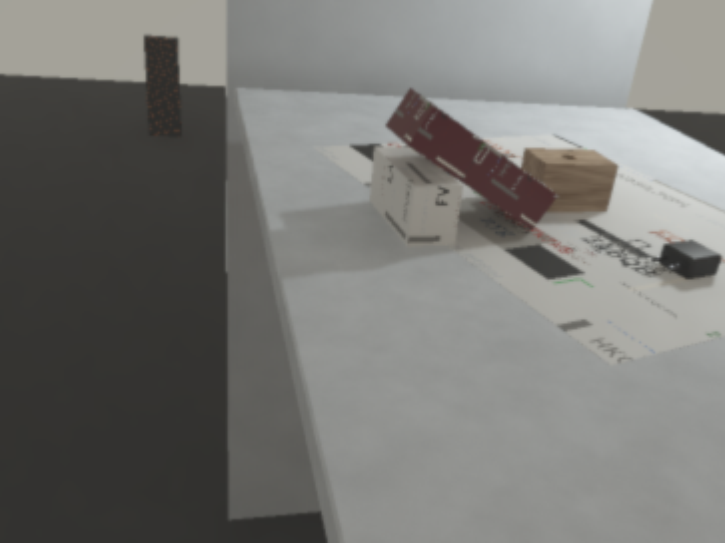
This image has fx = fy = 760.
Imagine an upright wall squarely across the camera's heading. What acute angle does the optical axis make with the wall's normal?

25 degrees

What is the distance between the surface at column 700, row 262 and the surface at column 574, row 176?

17 centimetres

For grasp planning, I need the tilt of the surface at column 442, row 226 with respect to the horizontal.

90 degrees

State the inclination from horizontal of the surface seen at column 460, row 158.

90 degrees

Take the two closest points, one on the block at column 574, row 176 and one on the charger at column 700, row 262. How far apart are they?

12 centimetres

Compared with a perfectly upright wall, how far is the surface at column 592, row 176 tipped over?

0 degrees

